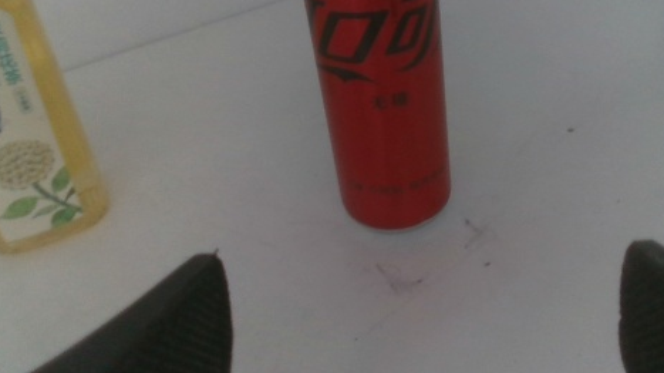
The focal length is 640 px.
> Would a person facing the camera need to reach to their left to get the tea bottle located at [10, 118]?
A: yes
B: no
B
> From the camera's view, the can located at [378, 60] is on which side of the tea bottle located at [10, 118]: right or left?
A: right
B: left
A
